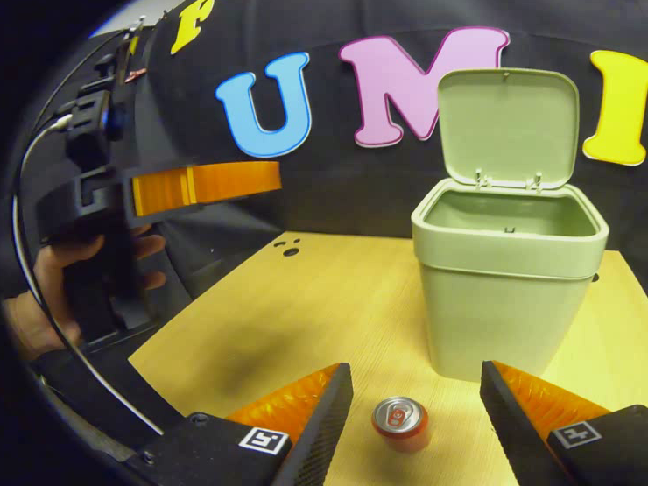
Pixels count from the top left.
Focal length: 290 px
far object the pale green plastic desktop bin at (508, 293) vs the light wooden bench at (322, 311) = The light wooden bench.
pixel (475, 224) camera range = 16 inches.
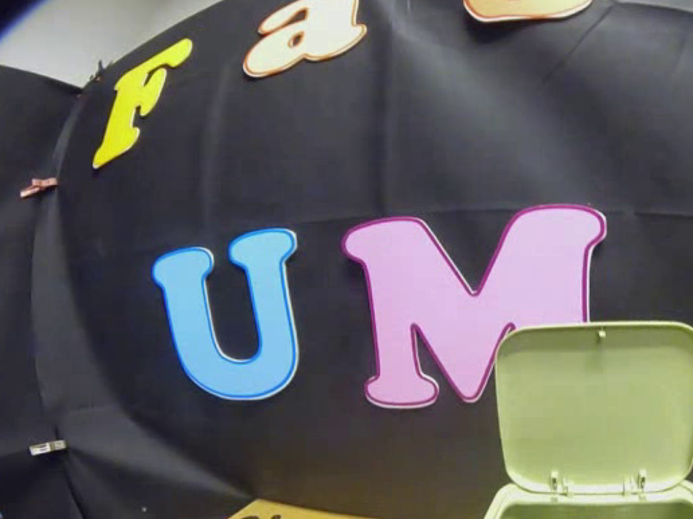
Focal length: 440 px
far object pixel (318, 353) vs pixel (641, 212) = Pixel (318, 353).
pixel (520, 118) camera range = 20 inches.
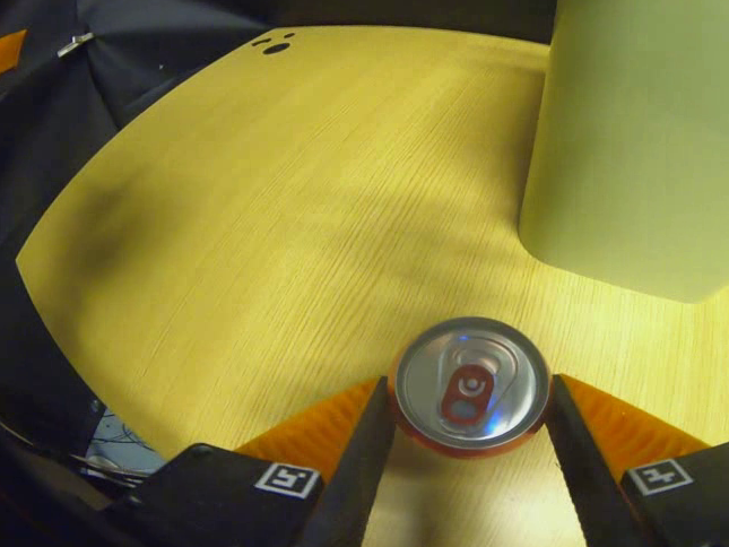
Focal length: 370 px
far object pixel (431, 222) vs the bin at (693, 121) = Pixel (431, 222).
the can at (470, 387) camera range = 5 inches.
